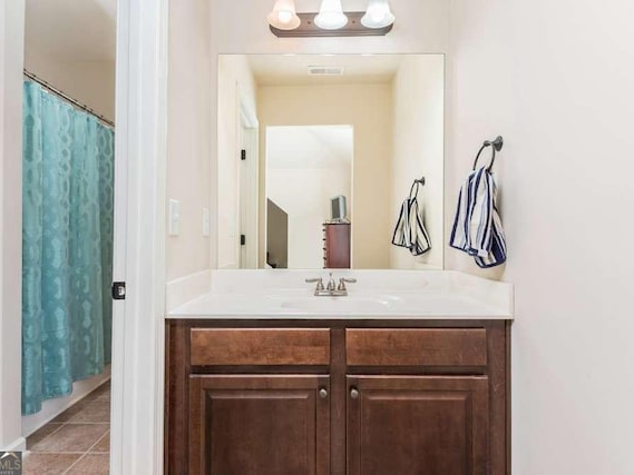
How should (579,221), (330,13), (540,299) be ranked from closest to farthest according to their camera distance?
1. (579,221)
2. (540,299)
3. (330,13)

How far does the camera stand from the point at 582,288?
37.7 inches

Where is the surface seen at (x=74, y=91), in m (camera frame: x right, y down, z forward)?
(-1.92, -1.15, 2.96)

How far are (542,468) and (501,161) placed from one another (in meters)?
0.97

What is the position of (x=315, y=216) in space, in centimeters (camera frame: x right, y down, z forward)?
(-1, -11, 195)

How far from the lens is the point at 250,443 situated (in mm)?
1253

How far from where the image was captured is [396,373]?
4.21ft

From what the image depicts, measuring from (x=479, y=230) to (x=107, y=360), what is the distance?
2.55 m

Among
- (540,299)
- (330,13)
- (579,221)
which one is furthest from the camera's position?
(330,13)

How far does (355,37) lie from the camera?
1.88 m

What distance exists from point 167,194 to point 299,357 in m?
0.70

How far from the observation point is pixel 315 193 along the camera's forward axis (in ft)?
6.41

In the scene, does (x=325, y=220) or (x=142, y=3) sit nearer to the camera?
(x=142, y=3)

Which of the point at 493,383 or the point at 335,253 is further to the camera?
the point at 335,253

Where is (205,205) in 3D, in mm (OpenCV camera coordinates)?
(-517, -150, 1745)

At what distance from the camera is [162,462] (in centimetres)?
121

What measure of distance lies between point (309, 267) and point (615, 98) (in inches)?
52.6

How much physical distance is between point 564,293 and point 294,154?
1326 mm

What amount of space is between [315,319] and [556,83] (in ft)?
3.22

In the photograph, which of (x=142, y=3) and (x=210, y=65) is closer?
(x=142, y=3)

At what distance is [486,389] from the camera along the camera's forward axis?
4.21 feet

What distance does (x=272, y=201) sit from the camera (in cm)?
195

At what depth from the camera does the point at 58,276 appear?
2.04 metres
